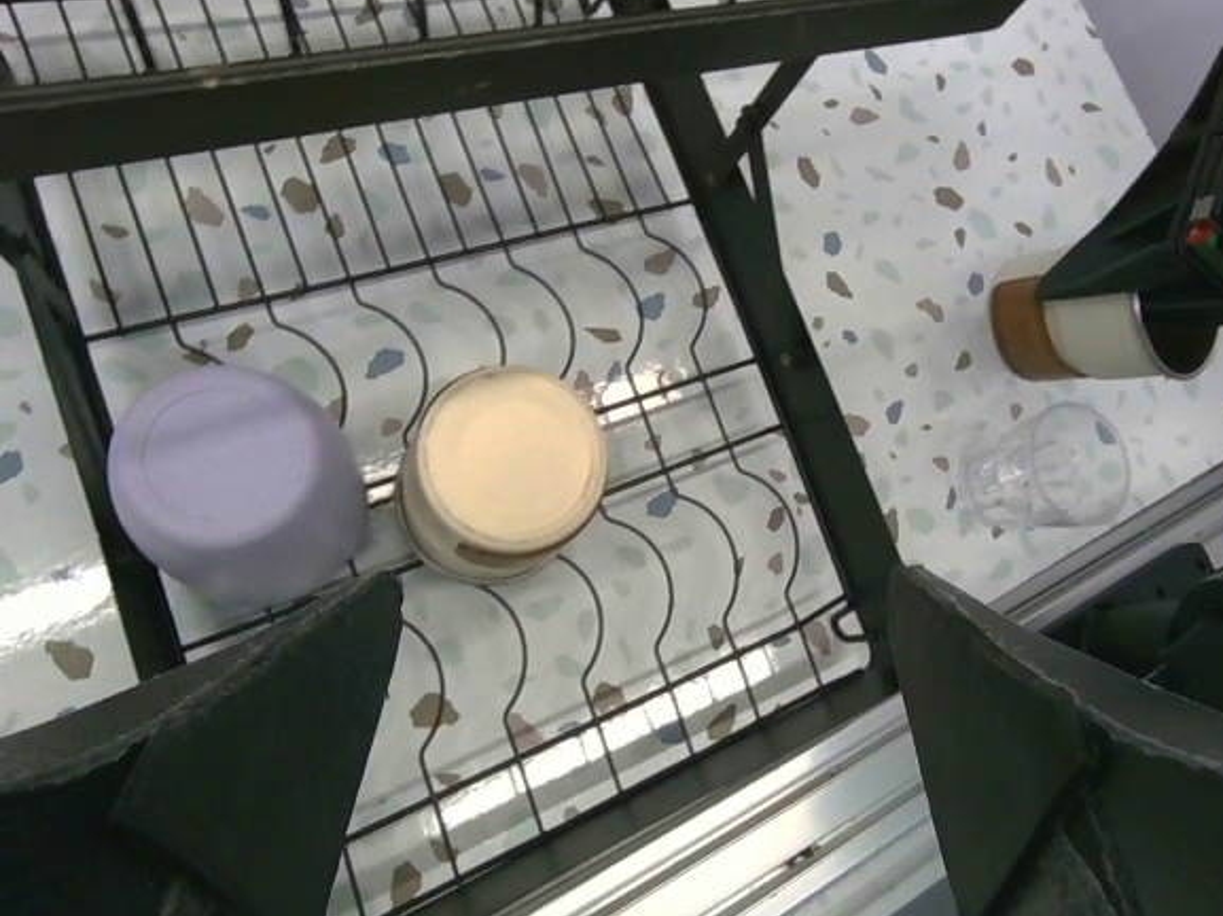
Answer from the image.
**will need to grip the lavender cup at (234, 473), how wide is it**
Approx. 6.1 cm.

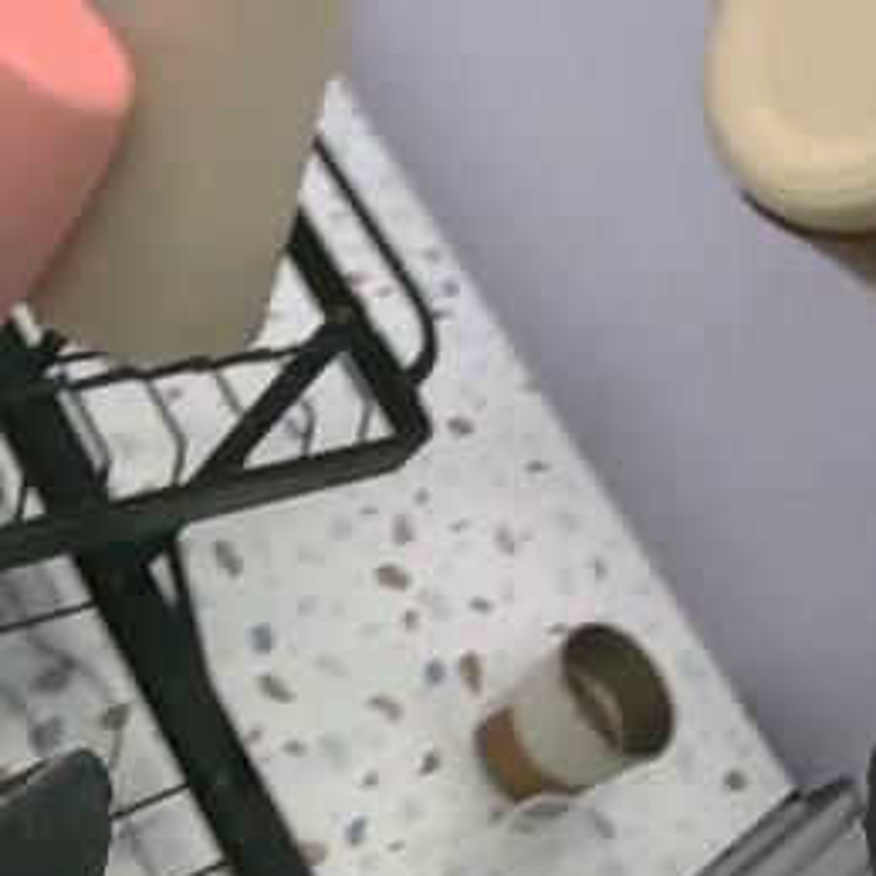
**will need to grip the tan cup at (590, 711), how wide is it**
Approx. 6.8 cm.

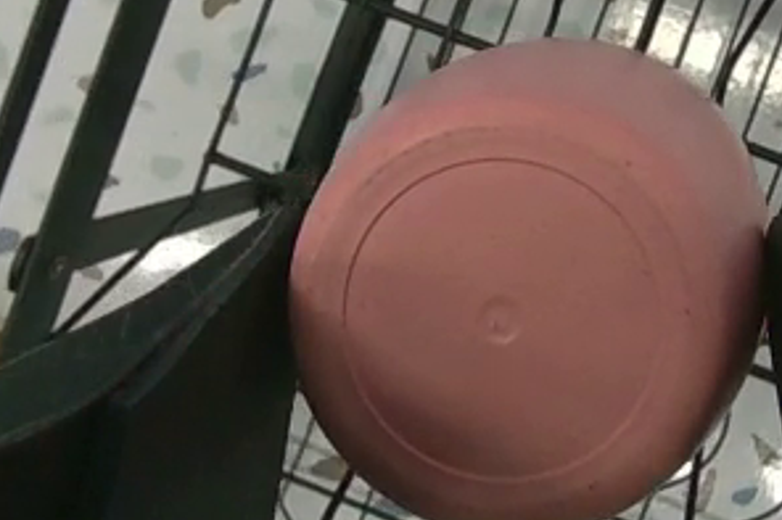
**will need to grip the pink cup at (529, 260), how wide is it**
Approx. 5.4 cm.

